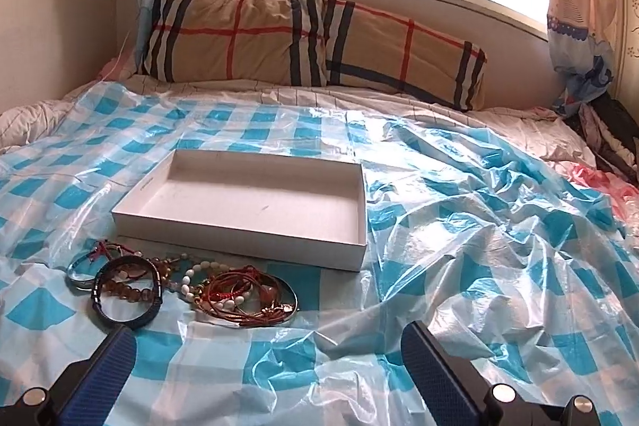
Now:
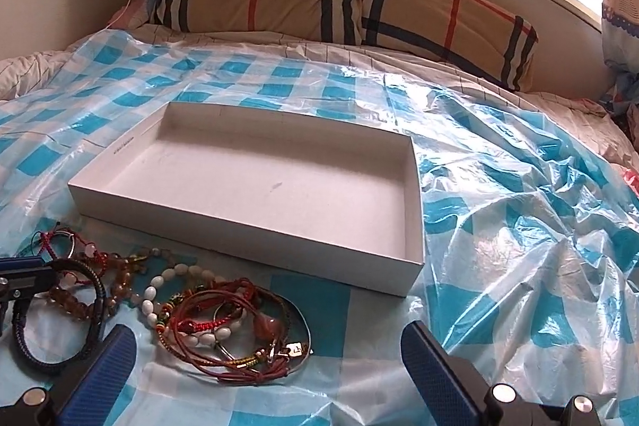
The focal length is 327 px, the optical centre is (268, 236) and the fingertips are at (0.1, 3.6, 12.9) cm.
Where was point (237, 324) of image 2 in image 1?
[247, 294]
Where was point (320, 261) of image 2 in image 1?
[299, 253]
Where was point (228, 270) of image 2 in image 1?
[237, 263]
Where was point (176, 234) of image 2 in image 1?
[196, 243]
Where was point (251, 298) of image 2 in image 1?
[256, 277]
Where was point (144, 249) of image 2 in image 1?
[175, 255]
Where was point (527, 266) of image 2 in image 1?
[454, 245]
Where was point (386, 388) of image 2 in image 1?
[349, 322]
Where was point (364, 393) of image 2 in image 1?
[335, 327]
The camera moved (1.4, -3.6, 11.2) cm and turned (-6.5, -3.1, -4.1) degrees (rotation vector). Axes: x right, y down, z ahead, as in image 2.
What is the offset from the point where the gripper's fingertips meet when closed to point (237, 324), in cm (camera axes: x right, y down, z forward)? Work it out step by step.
Match in image 1: (247, 294)
Lens distortion: small
Without the rotation = (247, 294) rotated by (6.5, 3.1, 4.1) degrees = (262, 255)
Shift in y = 255 - 324 = -69 px
Pixels from centre = 255 - 236 = 19 px
Depth = (focal length × move down - pixels from centre × move ahead) / shift = (327 × (-3.6) - 19 × 11.2) / (-69) = (-1177.2 - 212.8) / (-69) = -1390 / (-69) = 20.1 cm
Right of the camera ≈ -2.0 cm
Down from the camera ≈ 5.6 cm
Offset = (right, down, depth) - fingertips = (-2.0, 5.6, 20.1) - (0.1, 3.6, 12.9) = (-2.1, 2.0, 7.2) cm
Between the fingers? no
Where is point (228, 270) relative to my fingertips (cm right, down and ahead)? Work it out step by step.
Match in image 1: (237, 263)
Lens distortion: small
Without the rotation = (237, 263) rotated by (6.5, 3.1, 4.1) degrees = (254, 224)
Shift in y = 224 - 270 = -46 px
Pixels from centre = 224 - 236 = -12 px
Depth = (focal length × move down - pixels from centre × move ahead) / shift = (327 × (-3.6) - (-12) × 11.2) / (-46) = (-1177.2 - (-134.4)) / (-46) = -1042.8 / (-46) = 22.7 cm
Right of the camera = (x - centre x) × depth / focal length = (228 - 268) × 22.7 / 327 = -2.8 cm
Down from the camera = (y - centre y) × depth / focal length = (270 - 236) × 22.7 / 327 = 2.4 cm
Offset = (right, down, depth) - fingertips = (-2.8, 2.4, 22.7) - (0.1, 3.6, 12.9) = (-2.9, -1.2, 9.8) cm
Between the fingers? no
